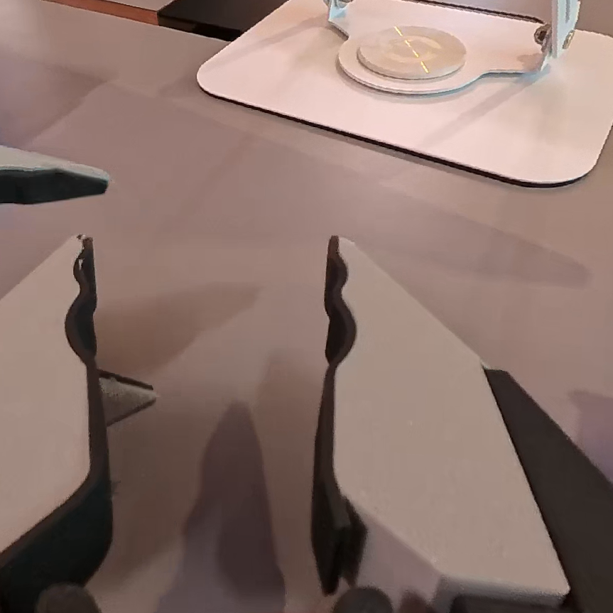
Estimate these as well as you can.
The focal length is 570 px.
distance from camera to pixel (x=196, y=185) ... 282 millimeters
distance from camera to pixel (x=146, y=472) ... 182 millimeters
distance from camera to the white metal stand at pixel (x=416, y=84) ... 334 millimeters
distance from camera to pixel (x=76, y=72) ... 356 millimeters
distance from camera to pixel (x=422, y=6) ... 410 millimeters
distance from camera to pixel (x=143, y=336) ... 218 millimeters
